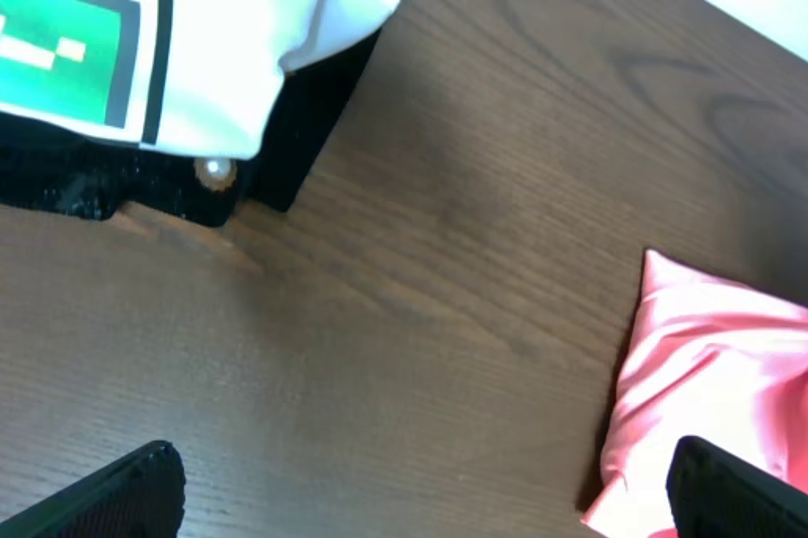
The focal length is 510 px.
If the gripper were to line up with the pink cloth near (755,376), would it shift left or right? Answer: That's right.
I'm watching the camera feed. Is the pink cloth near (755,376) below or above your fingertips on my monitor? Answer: The pink cloth near (755,376) appears above the fingertips in the shot.
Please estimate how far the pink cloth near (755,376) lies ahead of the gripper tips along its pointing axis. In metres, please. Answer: 0.240 m or so.
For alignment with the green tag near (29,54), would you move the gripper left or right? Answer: For the green tag near (29,54), it's left.
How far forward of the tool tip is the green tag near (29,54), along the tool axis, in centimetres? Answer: Close to 14.0 cm.
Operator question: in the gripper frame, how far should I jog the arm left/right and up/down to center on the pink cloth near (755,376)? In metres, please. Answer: It's 0.255 m right and 0.157 m down in the gripper's frame.
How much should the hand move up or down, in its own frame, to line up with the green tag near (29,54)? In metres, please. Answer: The up/down move of the end effector in its own frame that lines it up with the green tag near (29,54) is 0.066 m up.
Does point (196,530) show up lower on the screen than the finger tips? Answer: Yes.
